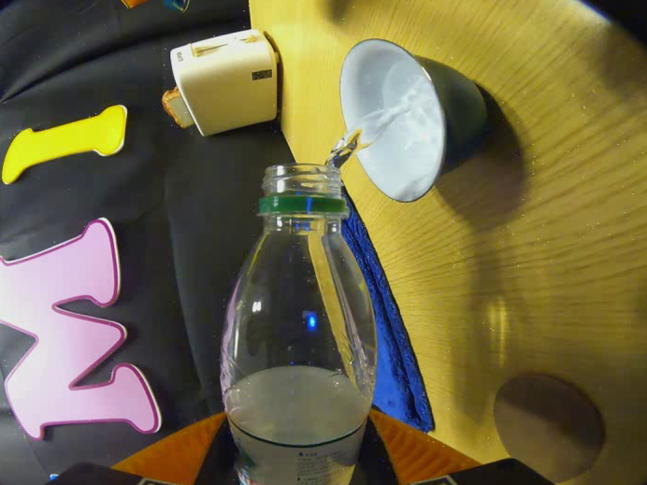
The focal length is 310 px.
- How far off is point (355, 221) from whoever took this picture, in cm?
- 33.2 centimetres
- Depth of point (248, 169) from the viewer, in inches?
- 19.9 inches
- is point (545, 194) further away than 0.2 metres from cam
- No
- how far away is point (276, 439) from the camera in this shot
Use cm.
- 8.0 centimetres
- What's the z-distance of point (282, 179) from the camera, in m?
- 0.096 metres
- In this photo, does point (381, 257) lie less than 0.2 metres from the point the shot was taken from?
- No
